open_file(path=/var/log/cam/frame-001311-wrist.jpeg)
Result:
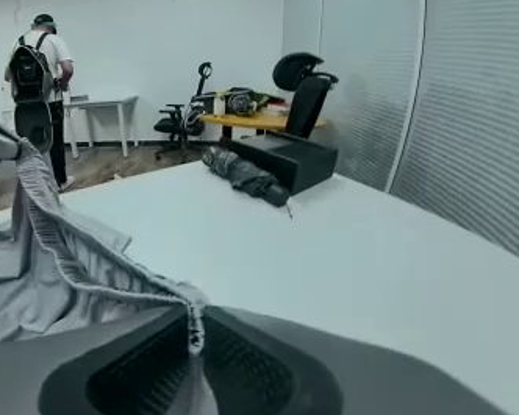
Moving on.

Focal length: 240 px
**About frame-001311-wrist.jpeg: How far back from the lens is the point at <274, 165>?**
Depth: 0.5 meters.

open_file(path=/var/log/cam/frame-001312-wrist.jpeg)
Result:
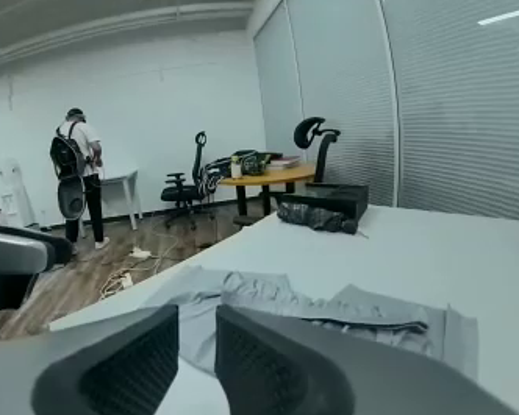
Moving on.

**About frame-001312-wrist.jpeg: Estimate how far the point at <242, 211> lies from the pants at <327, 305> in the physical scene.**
The distance is about 1.6 meters.

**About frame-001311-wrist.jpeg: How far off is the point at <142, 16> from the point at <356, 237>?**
The distance is about 3.2 meters.

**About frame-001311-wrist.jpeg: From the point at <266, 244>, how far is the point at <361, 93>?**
I get 1.3 meters.

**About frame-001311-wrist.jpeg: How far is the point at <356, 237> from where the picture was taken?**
It's about 0.4 meters away.

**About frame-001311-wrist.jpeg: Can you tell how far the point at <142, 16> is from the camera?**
The point at <142, 16> sits about 2.0 meters away.

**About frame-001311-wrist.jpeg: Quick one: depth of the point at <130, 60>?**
Its depth is about 2.3 meters.

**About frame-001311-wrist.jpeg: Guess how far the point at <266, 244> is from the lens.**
Roughly 0.4 meters from the viewpoint.

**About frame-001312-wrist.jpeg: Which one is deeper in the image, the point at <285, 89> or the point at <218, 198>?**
The farther one is the point at <218, 198>.

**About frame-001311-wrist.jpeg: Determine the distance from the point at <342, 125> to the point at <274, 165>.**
About 1.2 meters, straight-line.

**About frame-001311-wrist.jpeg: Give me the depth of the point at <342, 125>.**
1.5 meters from the camera.

